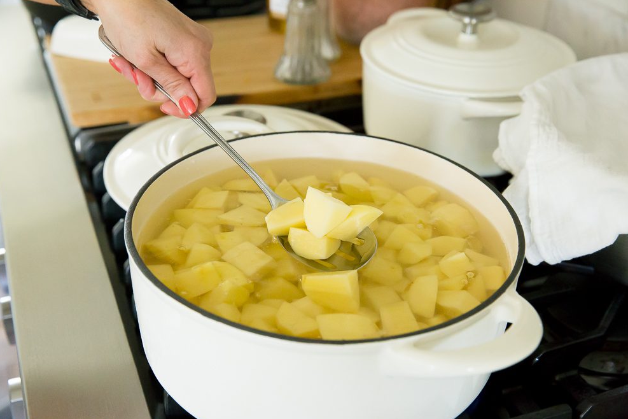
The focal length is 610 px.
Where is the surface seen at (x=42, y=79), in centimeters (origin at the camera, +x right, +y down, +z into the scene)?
(-43, -21, 97)

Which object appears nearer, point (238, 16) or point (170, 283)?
point (170, 283)

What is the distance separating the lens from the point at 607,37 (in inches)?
32.5

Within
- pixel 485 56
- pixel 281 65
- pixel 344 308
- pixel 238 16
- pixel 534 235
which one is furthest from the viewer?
pixel 238 16

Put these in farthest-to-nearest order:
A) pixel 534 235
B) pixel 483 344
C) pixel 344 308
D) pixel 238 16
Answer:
pixel 238 16, pixel 534 235, pixel 344 308, pixel 483 344

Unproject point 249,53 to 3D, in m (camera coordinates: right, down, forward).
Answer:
(-0.11, -0.27, 1.04)

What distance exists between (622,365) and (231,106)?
0.57 m

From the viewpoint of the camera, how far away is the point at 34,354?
526 mm

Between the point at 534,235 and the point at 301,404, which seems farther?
the point at 534,235

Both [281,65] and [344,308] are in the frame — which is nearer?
[344,308]

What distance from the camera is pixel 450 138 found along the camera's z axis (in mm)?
741

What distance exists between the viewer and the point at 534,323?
375 millimetres

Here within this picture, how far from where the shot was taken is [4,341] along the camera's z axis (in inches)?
42.1

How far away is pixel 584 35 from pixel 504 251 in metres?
0.51

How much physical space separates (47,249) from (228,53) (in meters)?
0.51

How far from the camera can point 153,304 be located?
1.37ft

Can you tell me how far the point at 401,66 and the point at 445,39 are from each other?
0.39ft

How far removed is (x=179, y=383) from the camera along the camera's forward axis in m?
0.44

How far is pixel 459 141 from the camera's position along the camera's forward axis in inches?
29.3

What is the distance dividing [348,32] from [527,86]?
496mm

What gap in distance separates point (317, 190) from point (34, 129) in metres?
0.53

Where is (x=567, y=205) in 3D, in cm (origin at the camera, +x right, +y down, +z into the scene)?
(24, 0, 56)

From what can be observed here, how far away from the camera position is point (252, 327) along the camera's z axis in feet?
1.27
